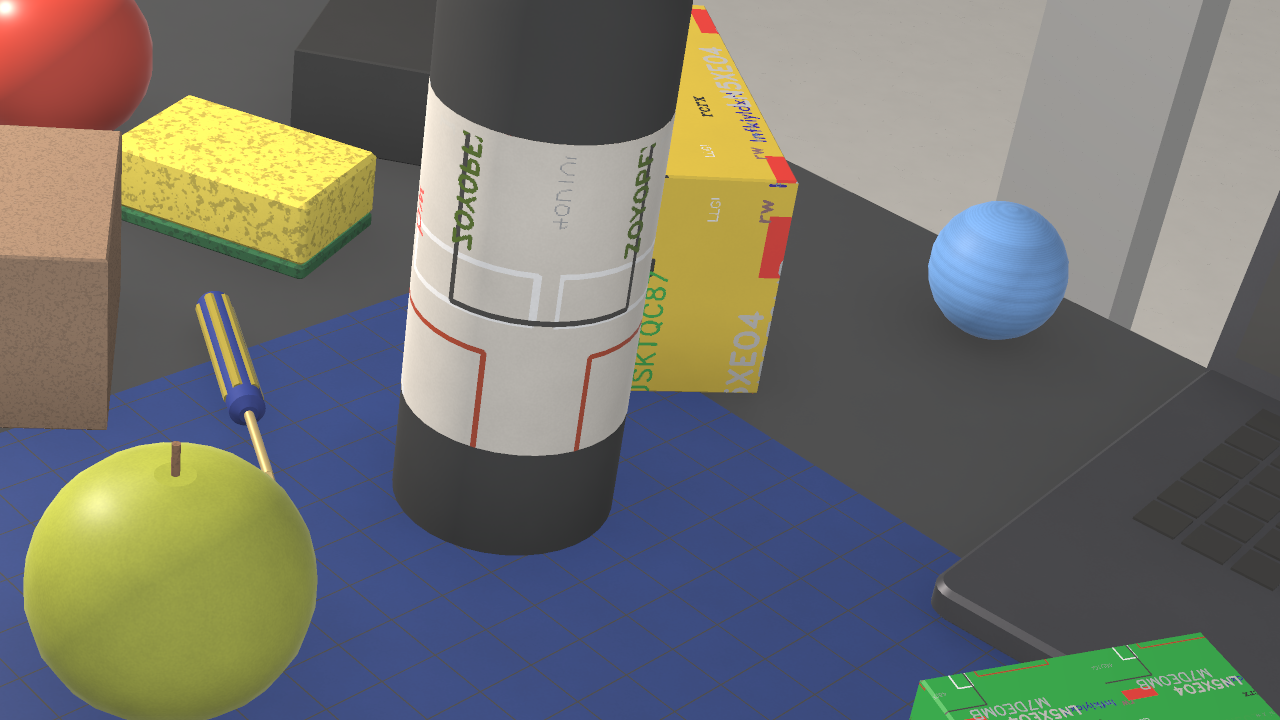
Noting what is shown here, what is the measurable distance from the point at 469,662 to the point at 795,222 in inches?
13.76

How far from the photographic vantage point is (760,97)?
3346 mm

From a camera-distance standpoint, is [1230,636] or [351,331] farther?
[351,331]

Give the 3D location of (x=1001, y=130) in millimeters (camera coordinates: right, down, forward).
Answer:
(593, -376, 3368)

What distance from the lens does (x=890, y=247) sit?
35.78 inches

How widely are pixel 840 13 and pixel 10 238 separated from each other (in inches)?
124.27

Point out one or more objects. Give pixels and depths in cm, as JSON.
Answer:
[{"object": "ball", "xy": [998, 270], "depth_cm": 81.3}, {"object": "sponge", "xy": [245, 186], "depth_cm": 80.3}]

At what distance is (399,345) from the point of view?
0.778 meters

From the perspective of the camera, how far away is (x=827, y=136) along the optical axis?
325.2cm

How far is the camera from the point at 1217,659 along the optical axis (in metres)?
0.577

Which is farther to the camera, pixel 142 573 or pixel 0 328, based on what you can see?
pixel 0 328

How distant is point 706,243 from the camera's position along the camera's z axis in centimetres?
74.4

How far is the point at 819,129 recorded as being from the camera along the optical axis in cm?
327.0

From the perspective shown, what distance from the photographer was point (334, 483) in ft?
2.286

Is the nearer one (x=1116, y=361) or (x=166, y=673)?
(x=166, y=673)

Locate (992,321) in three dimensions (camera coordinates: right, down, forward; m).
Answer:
(0.141, -0.015, 0.823)

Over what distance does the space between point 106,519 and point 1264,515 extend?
1.351 ft

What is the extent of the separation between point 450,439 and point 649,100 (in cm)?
13.1
